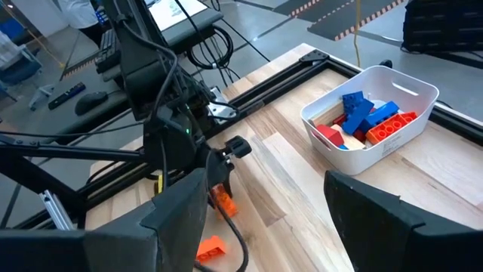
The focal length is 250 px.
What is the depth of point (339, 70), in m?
0.625
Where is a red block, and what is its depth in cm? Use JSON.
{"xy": [327, 131], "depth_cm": 44.0}
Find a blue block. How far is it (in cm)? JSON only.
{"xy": [355, 119], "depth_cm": 43.4}
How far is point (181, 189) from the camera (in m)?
0.084
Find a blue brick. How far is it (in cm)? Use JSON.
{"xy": [352, 98], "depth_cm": 46.7}
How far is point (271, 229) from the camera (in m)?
0.415
